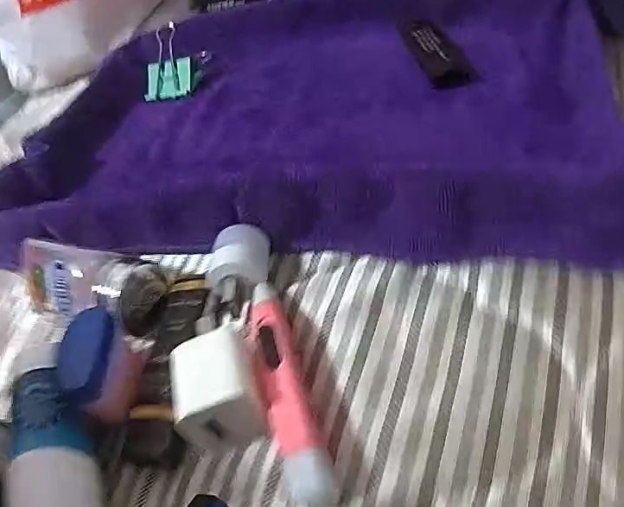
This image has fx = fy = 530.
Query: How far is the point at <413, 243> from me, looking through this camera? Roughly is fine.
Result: 19 centimetres
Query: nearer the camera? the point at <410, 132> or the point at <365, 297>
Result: The point at <365, 297>
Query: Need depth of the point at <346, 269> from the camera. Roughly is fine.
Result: 20 centimetres
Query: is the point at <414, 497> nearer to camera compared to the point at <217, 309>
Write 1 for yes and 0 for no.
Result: 1
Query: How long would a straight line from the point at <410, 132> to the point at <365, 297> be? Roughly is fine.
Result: 10 centimetres
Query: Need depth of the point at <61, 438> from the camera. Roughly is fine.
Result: 16 centimetres
